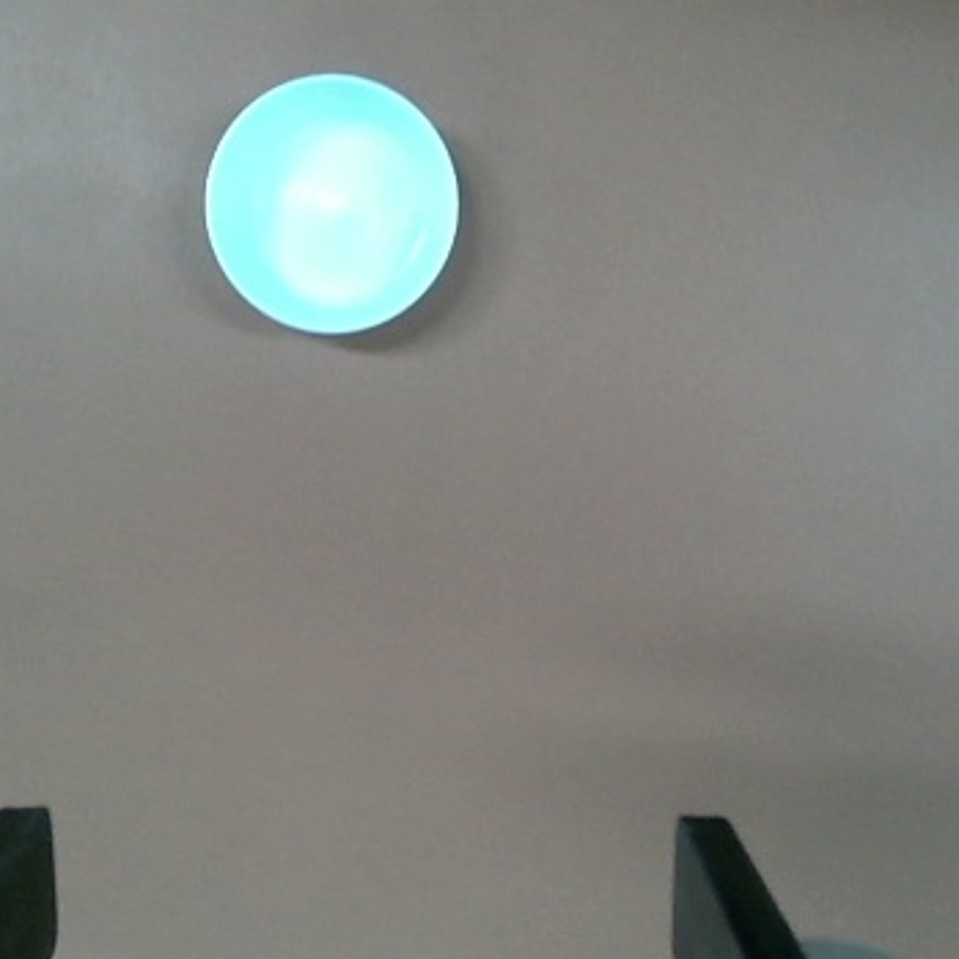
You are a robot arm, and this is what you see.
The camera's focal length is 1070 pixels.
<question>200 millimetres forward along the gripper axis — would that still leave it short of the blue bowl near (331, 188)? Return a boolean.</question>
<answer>true</answer>
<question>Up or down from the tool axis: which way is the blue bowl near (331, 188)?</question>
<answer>up</answer>
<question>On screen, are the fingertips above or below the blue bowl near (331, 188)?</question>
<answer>below</answer>
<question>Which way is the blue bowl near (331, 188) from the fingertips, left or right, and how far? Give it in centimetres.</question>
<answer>4.2 centimetres to the left</answer>
